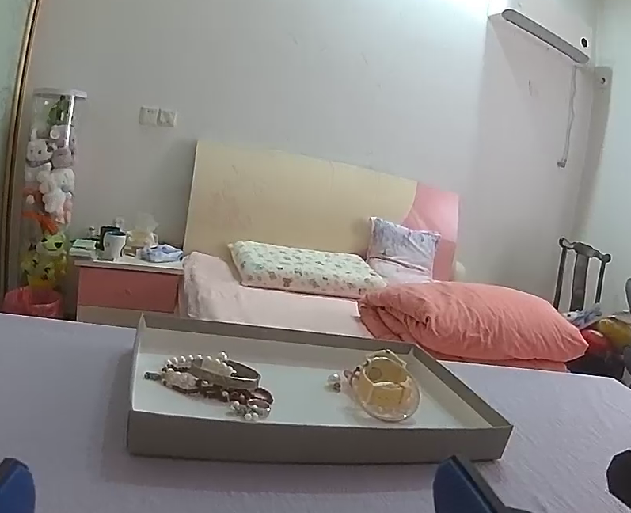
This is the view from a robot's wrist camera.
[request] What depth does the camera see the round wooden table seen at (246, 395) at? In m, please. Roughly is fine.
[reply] The camera can't see the round wooden table from here.
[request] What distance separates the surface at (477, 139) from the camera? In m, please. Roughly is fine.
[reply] 2.8 m.
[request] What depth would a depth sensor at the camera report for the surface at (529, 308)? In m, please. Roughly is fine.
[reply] 1.6 m.
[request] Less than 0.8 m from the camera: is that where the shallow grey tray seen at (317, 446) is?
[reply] Yes.
